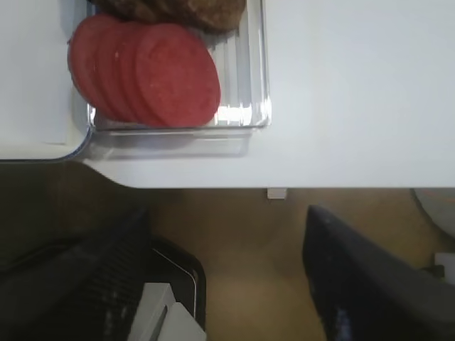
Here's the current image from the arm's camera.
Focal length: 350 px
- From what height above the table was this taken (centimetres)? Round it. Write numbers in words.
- Thirty centimetres.
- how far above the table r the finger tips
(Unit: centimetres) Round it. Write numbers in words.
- Seventeen centimetres.
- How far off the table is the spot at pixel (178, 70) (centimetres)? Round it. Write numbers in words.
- Four centimetres.
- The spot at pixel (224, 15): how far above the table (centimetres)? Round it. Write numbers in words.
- Two centimetres.
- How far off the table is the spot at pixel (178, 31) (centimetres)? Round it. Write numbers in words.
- Four centimetres.
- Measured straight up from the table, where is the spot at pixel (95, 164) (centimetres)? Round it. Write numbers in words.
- Zero centimetres.
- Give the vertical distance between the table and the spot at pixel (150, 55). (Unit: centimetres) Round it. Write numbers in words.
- Five centimetres.
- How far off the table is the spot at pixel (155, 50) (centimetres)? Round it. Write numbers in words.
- Five centimetres.
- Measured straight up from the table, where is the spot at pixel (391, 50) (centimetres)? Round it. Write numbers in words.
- Zero centimetres.
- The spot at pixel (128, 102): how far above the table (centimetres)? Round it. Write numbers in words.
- Five centimetres.
